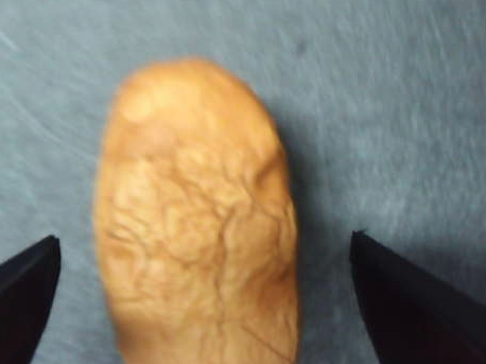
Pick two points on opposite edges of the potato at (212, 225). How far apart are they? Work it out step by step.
Actual size ≈ 5.0 cm
Edges: (94, 227), (297, 224)
Size in the image = √((297 - 94)² + (227 - 224)²) = 203 px
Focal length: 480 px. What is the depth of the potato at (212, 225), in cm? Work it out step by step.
Depth = focal length · actual size / size in the image = 480 · 5.0 / 203 = 11.8 cm
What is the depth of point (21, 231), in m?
0.158
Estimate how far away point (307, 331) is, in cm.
15.2
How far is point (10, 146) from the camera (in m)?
0.162
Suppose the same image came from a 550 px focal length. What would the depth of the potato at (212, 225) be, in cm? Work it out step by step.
Depth = focal length · actual size / size in the image = 550 · 5.0 / 203 = 13.5 cm
